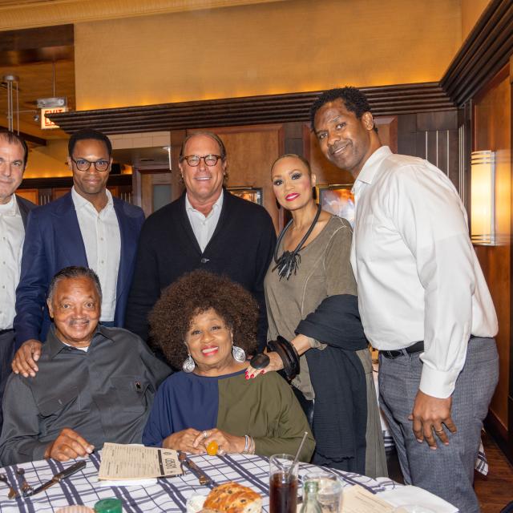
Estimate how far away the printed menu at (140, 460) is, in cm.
173.5
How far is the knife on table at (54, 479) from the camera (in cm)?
166.7
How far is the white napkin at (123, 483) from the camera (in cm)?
162.8
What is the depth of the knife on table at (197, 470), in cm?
169.9
